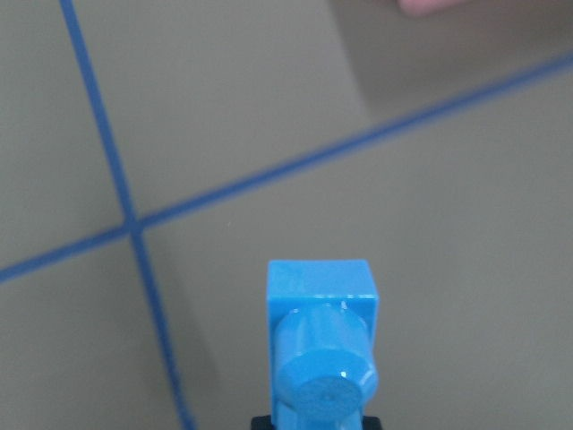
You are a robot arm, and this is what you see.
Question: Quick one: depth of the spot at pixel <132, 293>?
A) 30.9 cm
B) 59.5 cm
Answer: A)

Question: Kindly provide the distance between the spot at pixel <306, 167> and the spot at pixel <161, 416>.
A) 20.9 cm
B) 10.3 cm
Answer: A)

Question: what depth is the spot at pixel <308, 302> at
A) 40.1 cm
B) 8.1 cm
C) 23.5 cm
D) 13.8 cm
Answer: D)

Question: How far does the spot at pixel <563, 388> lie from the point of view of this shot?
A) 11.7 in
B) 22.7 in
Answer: A)

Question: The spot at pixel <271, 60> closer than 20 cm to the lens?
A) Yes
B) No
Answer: B)

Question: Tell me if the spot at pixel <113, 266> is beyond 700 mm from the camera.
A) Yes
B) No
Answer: B)

